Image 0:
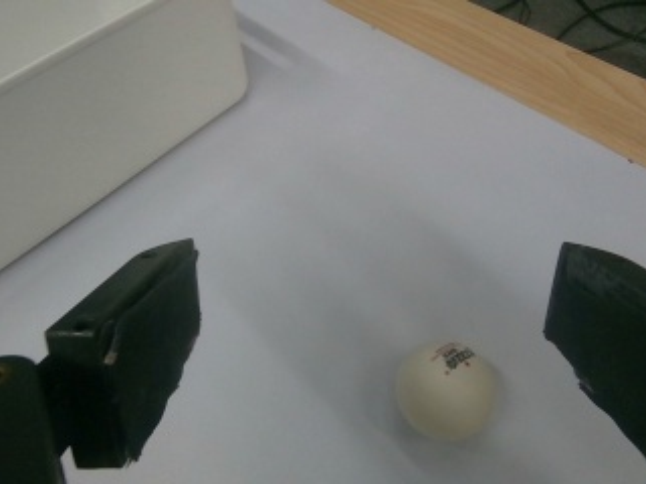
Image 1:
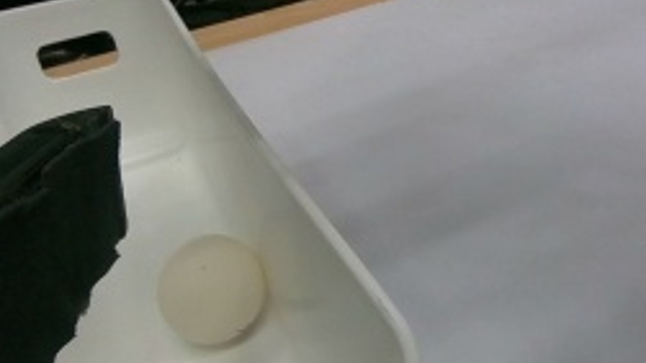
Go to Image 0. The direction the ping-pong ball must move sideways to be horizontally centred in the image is left.
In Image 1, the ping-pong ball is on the left.
